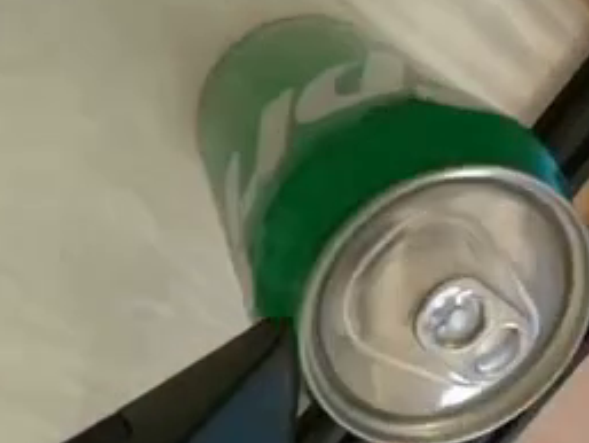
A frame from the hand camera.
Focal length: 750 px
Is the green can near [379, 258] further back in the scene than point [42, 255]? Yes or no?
No

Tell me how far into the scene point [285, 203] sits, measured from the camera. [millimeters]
134 mm from the camera.

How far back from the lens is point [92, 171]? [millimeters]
Point [92, 171] sits about 228 mm away.

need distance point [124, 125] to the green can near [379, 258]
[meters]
Close to 0.124 m.

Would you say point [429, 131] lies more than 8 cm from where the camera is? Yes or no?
Yes

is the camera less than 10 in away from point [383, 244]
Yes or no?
Yes

